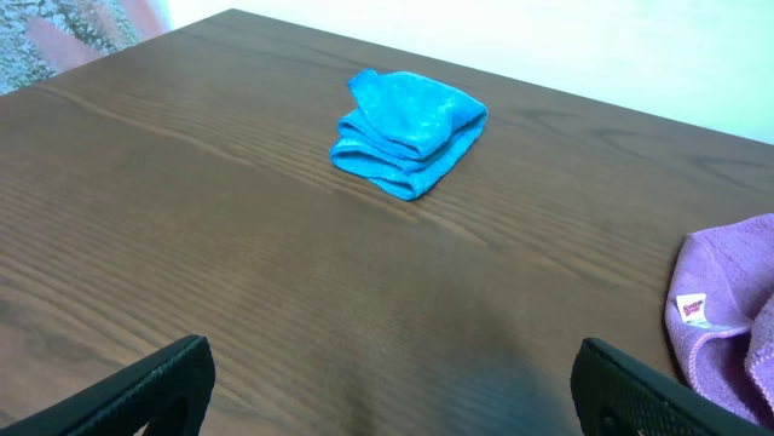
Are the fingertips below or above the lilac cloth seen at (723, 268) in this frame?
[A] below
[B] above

[A]

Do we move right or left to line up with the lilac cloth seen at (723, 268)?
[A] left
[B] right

[B]

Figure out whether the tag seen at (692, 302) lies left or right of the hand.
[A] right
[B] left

[A]

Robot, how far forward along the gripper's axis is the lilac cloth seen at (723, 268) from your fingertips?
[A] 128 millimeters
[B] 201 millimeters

[B]

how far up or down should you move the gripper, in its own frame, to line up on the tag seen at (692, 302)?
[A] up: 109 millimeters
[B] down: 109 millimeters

[B]

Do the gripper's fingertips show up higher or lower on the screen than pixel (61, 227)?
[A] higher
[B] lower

[B]

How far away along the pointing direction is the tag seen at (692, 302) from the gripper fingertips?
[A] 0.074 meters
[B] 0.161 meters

[B]

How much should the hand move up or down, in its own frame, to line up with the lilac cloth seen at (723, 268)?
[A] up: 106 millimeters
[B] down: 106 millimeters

[B]

